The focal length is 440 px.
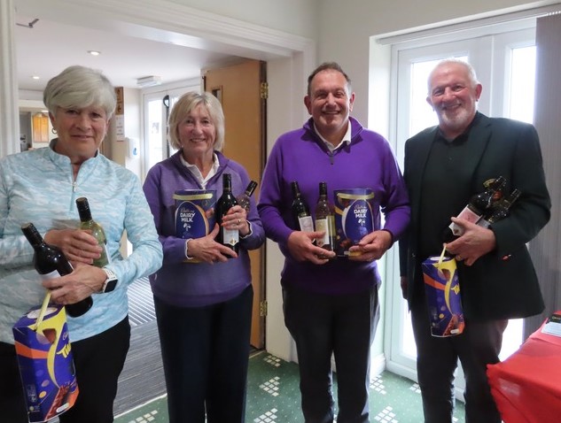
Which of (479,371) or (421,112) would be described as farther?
(421,112)

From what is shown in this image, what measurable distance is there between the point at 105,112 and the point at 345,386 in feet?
4.12

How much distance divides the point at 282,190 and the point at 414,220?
50 centimetres

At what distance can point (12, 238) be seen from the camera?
43.6 inches

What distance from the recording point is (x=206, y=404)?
5.52ft

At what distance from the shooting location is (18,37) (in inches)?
126

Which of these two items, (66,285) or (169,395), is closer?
(66,285)

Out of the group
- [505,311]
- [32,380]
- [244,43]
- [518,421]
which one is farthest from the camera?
[244,43]

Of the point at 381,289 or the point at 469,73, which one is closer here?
the point at 469,73

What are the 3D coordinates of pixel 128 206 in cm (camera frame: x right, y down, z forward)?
(-45, -1, 129)

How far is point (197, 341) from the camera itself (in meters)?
1.53

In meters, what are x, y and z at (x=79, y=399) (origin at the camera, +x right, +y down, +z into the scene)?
(-0.57, 0.53, 1.24)

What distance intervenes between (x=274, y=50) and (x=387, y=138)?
81 centimetres

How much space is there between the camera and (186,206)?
140 centimetres

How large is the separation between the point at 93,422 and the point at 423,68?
7.31 feet

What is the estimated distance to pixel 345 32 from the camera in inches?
96.7

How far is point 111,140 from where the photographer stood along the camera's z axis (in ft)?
17.9

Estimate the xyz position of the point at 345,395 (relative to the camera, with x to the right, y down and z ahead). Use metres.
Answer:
(0.24, 0.69, 1.66)

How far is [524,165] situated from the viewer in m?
1.42

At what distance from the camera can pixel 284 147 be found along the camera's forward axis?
168cm

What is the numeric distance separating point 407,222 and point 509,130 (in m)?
0.45

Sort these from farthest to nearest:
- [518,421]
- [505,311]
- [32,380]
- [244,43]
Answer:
[244,43]
[505,311]
[518,421]
[32,380]

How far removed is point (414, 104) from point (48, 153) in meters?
1.93
